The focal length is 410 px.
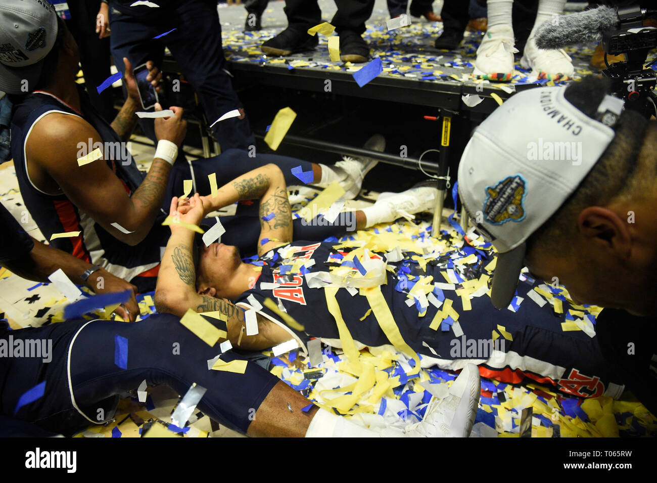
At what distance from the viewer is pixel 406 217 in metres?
2.06

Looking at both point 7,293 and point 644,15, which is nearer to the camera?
point 644,15

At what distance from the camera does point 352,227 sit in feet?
6.43

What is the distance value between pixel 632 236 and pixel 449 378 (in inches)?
32.1

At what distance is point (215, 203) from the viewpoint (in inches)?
69.4

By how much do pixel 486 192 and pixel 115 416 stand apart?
1.29 metres

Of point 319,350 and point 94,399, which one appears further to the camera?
point 319,350

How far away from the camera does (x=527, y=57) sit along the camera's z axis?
190 centimetres

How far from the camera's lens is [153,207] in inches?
62.4

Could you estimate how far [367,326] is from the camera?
1359 mm

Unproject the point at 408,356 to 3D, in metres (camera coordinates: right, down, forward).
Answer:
(0.27, 0.39, 1.40)

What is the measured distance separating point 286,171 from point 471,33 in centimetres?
165

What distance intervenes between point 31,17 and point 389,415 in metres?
1.60

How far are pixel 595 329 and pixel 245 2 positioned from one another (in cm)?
328

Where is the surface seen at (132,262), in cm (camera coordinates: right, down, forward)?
(-82, 9, 172)

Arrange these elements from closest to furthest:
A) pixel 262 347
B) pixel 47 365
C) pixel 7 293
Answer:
pixel 47 365, pixel 262 347, pixel 7 293

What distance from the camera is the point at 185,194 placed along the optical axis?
68.6 inches

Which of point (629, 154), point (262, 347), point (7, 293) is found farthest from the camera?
point (7, 293)

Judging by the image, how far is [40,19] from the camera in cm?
125

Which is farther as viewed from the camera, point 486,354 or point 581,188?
point 486,354

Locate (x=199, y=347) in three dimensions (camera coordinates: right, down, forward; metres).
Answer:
(-0.37, 0.30, 1.17)

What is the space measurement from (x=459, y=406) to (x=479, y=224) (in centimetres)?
58

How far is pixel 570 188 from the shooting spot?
2.23ft
